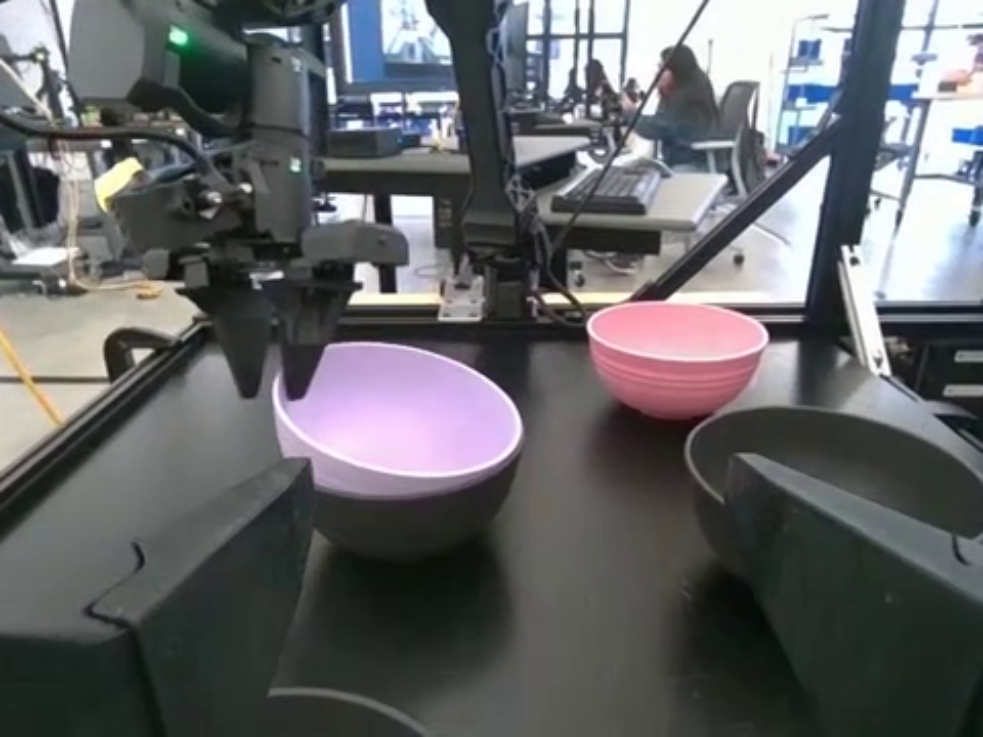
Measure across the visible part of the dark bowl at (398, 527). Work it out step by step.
Real span ~ 10.5 cm
Edges: (324, 534), (507, 499)
Span in the image = sqrt((507 - 324)**2 + (534 - 499)**2) = 186 px
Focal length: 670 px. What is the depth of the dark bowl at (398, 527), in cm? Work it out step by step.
Depth = focal length * real span / span in the image = 670 * 10.5 / 186 = 37.8 cm
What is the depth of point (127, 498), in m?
0.484
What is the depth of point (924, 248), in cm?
344.9
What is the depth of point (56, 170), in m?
3.936
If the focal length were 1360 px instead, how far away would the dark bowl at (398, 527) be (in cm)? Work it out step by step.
Depth = focal length * real span / span in the image = 1360 * 10.5 / 186 = 76.8 cm
